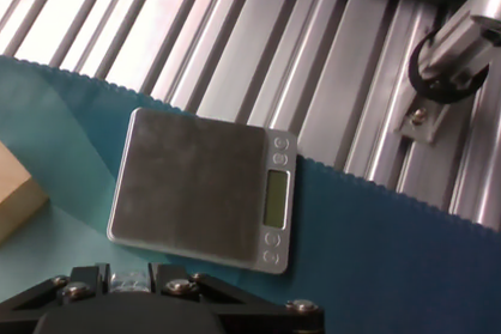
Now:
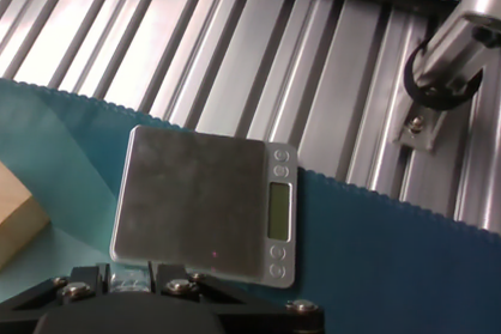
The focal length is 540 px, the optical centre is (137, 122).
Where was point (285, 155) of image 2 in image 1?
[285, 142]
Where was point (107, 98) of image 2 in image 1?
[109, 78]
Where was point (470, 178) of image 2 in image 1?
[468, 172]
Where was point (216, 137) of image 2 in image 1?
[217, 122]
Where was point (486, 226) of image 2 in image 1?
[480, 220]
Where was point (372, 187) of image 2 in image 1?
[369, 177]
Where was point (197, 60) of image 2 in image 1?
[201, 41]
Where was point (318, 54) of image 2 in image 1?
[323, 39]
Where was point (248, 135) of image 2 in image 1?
[249, 121]
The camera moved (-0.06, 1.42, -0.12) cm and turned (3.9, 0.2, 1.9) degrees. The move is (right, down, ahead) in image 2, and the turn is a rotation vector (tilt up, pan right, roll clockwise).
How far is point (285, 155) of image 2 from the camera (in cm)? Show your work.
Same point in image 1: (285, 142)
Lens distortion: small
Corrected for the turn = (285, 142) rotated by (-3.9, -0.2, -1.9) degrees = (285, 174)
Disparity in y = 174 - 155 = 19 px
Pixels from centre = 174 - 122 = 52 px
Depth = (focal length * move down - pixels from centre * move ahead) / disparity = (540 * 1.42 - 52 * (-0.12)) / 19 = (766.8 - (-6.24)) / 19 = 773.04 / 19 = 40.7 cm
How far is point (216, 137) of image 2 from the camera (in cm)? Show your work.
Same point in image 1: (217, 122)
Lens distortion: small
Corrected for the turn = (217, 122) rotated by (-3.9, -0.2, -1.9) degrees = (216, 156)
Disparity in y = 156 - 137 = 19 px
Pixels from centre = 156 - 122 = 34 px
Depth = (focal length * move down - pixels from centre * move ahead) / disparity = (540 * 1.42 - 34 * (-0.12)) / 19 = (766.8 - (-4.08)) / 19 = 770.88 / 19 = 40.6 cm
